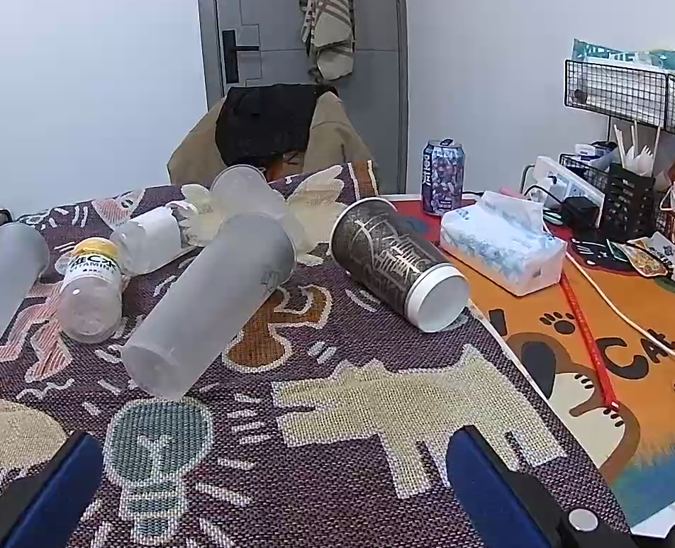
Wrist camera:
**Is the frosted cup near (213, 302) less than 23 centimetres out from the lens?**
No

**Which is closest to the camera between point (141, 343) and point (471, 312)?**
Point (141, 343)

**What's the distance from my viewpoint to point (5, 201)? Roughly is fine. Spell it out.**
One hundred sixty-one centimetres

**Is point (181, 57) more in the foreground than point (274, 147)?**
No

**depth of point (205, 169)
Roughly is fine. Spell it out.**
One hundred seventeen centimetres

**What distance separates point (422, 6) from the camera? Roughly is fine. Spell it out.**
One hundred fifty-six centimetres

